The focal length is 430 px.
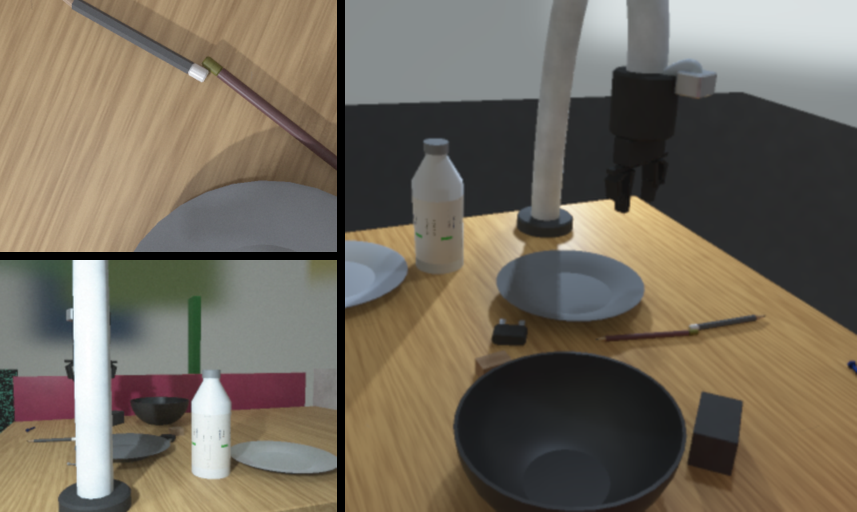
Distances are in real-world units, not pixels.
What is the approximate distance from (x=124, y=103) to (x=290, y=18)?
118 millimetres

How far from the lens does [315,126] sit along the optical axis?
0.871 ft

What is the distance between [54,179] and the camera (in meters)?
0.272

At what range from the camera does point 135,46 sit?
0.899ft

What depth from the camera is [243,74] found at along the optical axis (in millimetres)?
269

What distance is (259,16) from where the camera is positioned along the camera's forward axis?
0.889 feet

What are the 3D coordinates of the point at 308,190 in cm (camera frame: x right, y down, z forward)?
(8.2, 3.7, 24.4)

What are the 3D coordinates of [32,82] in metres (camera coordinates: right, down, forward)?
(-0.087, -0.028, 0.276)

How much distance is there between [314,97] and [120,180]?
0.437ft

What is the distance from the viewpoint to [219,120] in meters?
0.269

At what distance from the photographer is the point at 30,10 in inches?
10.97

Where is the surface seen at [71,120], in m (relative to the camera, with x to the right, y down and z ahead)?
(-0.062, -0.003, 0.273)

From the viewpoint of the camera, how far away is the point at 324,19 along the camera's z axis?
269mm

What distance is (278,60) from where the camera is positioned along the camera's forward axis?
269mm
